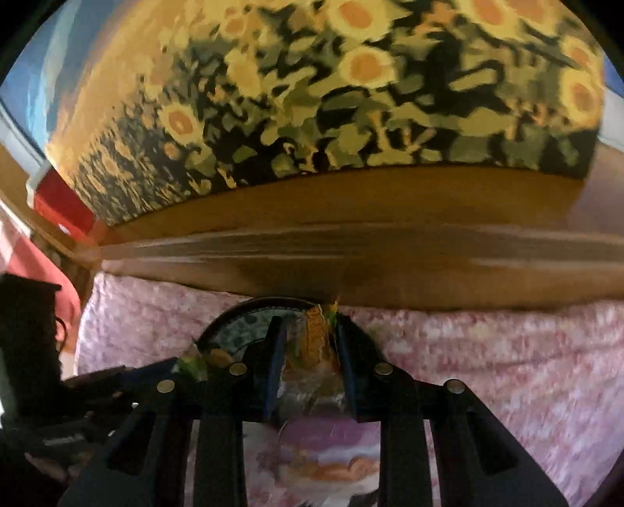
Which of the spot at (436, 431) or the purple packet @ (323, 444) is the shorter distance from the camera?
It looks like the spot at (436, 431) is nearer.
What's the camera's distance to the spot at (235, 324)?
I'd say 16.9 cm.
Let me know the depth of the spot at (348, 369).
The camera is 8.4 cm from the spot at (348, 369).
